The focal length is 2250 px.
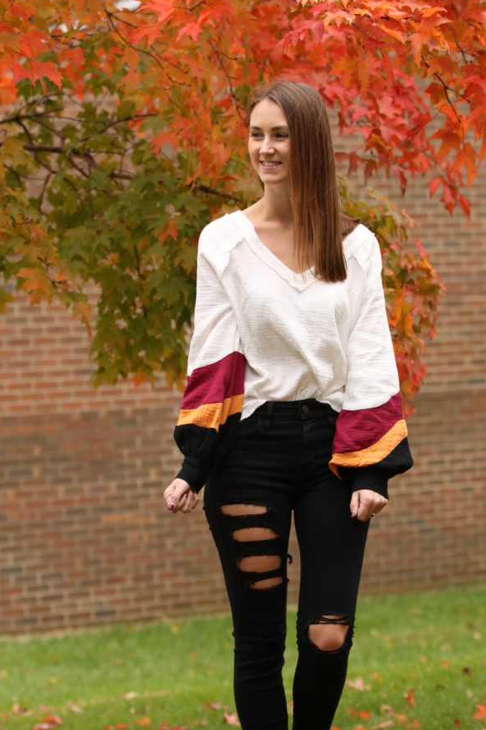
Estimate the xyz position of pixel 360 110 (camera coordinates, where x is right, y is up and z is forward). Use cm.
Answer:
(48, 103, 912)

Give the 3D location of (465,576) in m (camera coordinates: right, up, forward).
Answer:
(2.03, -1.94, 20.53)

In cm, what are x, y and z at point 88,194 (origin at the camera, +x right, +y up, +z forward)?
(-66, 73, 965)

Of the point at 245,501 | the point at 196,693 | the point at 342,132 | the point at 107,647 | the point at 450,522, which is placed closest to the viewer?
the point at 245,501

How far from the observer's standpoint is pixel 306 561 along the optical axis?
602 cm

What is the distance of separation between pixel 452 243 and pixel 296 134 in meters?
14.4

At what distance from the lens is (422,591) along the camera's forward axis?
20214 millimetres

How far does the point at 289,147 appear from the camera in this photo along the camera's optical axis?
611cm

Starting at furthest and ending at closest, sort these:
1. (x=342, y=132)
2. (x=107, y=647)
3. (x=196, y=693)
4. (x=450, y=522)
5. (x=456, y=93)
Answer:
(x=450, y=522), (x=107, y=647), (x=196, y=693), (x=342, y=132), (x=456, y=93)

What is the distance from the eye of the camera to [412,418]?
781 inches

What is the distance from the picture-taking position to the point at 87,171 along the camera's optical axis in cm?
1068

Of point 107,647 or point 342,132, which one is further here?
point 107,647

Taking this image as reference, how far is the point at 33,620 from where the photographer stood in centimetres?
1773

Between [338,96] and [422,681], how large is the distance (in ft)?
16.8

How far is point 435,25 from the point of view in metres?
6.84

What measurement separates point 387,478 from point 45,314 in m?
12.0

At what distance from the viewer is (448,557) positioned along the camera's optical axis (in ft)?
66.9

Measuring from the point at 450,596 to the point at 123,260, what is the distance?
1096 cm

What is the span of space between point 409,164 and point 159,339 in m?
1.34

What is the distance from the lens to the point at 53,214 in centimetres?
996

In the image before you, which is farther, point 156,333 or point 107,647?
point 107,647

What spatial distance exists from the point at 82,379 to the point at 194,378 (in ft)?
39.7

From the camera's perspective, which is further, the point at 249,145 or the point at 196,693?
the point at 196,693
